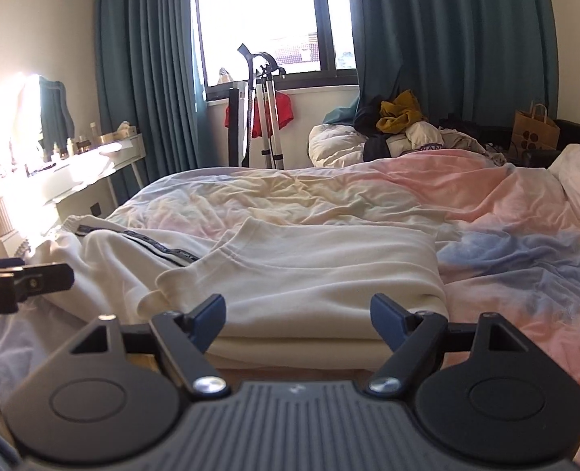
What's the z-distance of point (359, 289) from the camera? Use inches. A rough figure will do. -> I'd say 10 in.
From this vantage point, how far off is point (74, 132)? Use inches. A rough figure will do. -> Its depth is about 61 in.
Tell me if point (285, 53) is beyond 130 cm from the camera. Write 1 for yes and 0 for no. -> 1
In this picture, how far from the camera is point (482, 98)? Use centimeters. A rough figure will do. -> 141 cm or so.
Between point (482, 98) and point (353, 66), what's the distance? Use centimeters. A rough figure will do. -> Around 85 cm.
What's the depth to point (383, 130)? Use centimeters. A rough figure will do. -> Estimated at 126 cm.
